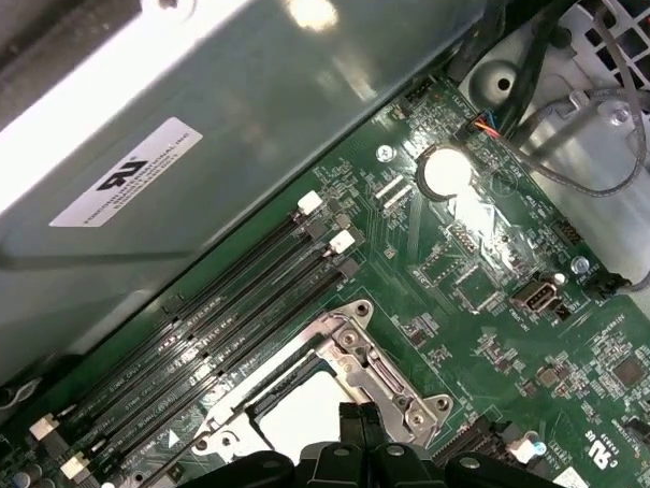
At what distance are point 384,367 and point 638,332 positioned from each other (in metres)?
0.12

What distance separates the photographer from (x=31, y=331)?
12.7 cm

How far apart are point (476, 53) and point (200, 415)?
190 millimetres

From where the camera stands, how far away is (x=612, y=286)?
17.4 centimetres

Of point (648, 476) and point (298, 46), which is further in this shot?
point (648, 476)

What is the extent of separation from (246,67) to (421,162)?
0.397ft

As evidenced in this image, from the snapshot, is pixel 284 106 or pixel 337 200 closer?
pixel 284 106

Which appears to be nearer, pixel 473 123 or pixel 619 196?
pixel 473 123

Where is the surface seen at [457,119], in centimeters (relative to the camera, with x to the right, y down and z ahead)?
(5.9, -5.5, 18.9)

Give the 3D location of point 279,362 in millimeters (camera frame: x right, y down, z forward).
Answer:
(-20, 53, 188)

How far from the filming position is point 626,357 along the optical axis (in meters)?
0.19

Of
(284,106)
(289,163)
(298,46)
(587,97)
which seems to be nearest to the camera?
(298,46)

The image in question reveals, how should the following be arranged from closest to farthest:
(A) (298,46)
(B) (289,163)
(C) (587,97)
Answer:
(A) (298,46)
(B) (289,163)
(C) (587,97)

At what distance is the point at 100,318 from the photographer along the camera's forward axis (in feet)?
0.58

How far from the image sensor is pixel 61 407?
0.19 metres

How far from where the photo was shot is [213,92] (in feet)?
0.26

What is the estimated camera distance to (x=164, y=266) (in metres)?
0.16

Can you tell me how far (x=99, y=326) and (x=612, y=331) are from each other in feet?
0.75

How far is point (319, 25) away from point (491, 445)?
178mm

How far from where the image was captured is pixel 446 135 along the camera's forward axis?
0.622 feet

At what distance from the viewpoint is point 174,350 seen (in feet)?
0.62

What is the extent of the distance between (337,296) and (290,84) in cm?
10.8

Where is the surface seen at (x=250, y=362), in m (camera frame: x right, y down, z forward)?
(-0.033, 0.053, 0.188)
